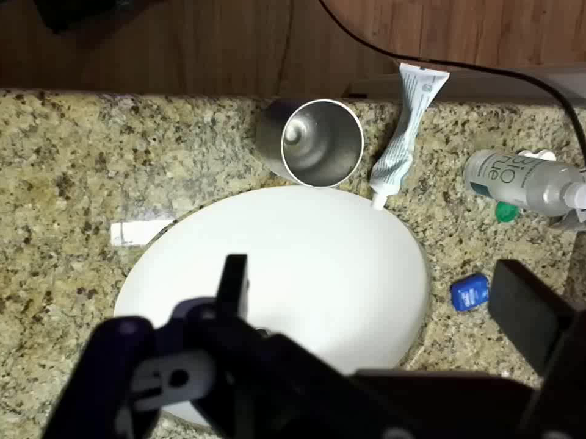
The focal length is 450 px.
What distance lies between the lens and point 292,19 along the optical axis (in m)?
1.37

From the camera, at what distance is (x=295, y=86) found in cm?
142.5

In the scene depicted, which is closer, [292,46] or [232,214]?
[232,214]

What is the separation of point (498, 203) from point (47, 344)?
591 millimetres

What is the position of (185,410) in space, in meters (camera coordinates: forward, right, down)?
(0.564, -0.135, 0.241)

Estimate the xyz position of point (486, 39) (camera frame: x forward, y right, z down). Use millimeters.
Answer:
(1642, 706, -655)

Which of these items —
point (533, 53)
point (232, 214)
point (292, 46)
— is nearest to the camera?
point (232, 214)

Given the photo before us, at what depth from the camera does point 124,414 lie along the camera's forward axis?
0.08 m

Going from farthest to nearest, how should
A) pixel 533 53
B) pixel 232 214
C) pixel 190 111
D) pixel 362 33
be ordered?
1. pixel 533 53
2. pixel 362 33
3. pixel 232 214
4. pixel 190 111

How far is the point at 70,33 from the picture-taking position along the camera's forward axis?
1213 millimetres

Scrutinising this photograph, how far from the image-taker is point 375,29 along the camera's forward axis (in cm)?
150.0

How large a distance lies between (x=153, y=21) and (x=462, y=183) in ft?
3.40

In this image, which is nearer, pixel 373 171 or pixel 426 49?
pixel 373 171

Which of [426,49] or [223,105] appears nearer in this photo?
[223,105]

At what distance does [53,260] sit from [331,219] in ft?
1.03

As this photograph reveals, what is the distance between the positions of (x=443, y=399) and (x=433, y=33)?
5.559ft

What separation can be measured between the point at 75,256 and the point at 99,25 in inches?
39.15

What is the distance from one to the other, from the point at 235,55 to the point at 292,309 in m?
0.98

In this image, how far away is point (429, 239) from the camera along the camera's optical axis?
2.009ft

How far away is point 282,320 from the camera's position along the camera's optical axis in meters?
0.60

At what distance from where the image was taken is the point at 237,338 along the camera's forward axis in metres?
0.10

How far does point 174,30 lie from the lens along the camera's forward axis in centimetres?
128.1

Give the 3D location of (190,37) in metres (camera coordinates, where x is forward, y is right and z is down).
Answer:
(1.298, -0.296, -0.527)
